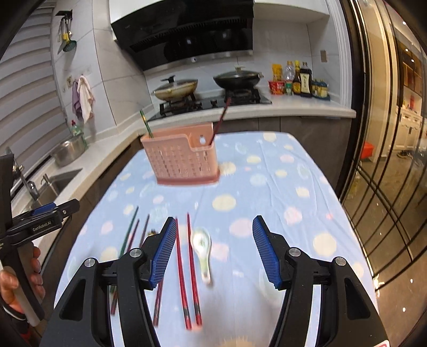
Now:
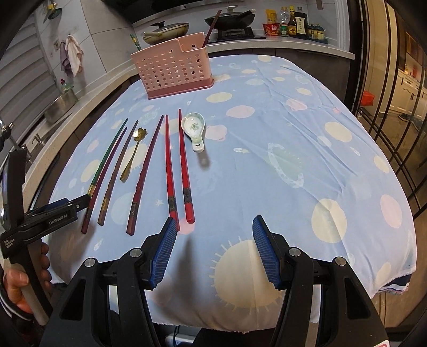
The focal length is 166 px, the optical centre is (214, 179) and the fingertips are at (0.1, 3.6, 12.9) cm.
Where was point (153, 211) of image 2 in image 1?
[172, 315]
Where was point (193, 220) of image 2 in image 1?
[201, 325]
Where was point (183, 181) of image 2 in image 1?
[193, 297]
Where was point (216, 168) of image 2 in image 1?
[218, 287]
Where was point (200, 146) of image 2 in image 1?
[207, 276]
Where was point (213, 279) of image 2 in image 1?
out of view
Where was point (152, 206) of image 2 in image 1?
[170, 311]
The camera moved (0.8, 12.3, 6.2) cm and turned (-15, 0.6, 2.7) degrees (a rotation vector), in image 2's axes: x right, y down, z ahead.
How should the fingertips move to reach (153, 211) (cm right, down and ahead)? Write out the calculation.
Same point in image 1: (172, 315)
Lens distortion: too large to triangulate
Depth by eye ≈ 17.4 cm
Right of the camera ≈ -6.8 cm
Down from the camera ≈ 3.6 cm
From the fingertips = (right, down, depth) - fingertips = (-6.8, 3.6, 17.4) - (0.1, 3.6, 12.9) = (-6.9, 0.0, 4.5) cm
Would the fingertips close on that exact spot? no
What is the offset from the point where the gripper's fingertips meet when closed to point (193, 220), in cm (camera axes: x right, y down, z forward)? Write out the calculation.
Same point in image 1: (201, 325)
Lens distortion: too large to triangulate
Depth by eye ≈ 15.8 cm
Right of the camera = (x - centre x) · depth / focal length = (193 - 214) · 15.8 / 166 = -2.0 cm
Down from the camera = (y - centre y) · depth / focal length = (220 - 179) · 15.8 / 166 = 3.9 cm
From the fingertips = (right, down, depth) - fingertips = (-2.0, 3.9, 15.8) - (0.1, 3.6, 12.9) = (-2.1, 0.3, 2.9) cm
Would the fingertips close on that exact spot? no
